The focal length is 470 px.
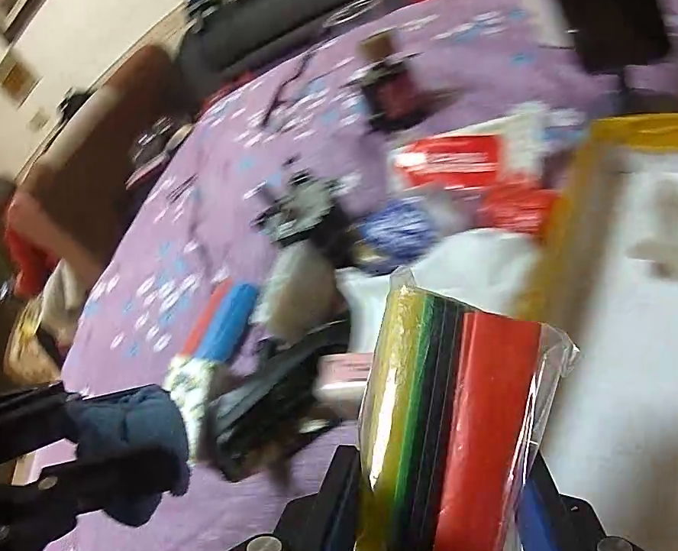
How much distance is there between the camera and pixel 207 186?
1.994ft

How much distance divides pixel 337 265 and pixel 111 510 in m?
0.23

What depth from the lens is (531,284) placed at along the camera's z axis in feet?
0.66

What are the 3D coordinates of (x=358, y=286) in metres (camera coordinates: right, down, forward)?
(0.011, 0.007, 0.270)

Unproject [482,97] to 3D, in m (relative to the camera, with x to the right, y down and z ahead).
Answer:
(0.123, -0.166, 0.393)

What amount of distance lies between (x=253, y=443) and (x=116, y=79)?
1850 millimetres

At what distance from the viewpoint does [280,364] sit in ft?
0.89

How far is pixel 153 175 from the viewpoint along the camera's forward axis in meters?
1.56

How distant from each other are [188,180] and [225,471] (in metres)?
0.52

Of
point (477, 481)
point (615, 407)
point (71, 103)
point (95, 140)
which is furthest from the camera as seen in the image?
point (71, 103)

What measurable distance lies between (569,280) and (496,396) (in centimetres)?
14.8

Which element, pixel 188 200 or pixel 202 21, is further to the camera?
pixel 202 21

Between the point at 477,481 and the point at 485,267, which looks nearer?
the point at 477,481

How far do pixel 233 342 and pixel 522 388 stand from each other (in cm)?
28.9

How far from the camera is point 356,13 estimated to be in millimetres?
547

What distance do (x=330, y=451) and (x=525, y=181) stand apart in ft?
0.67

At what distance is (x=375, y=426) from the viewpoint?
4.38 inches

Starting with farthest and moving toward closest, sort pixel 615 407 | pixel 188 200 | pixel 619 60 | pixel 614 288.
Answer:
pixel 188 200 → pixel 619 60 → pixel 614 288 → pixel 615 407

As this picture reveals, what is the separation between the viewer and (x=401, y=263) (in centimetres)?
30.2

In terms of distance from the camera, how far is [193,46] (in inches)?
63.54

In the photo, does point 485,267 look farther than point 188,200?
No

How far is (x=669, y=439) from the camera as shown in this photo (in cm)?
15.5

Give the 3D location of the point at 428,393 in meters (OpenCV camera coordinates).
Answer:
(0.021, 0.028, 0.108)
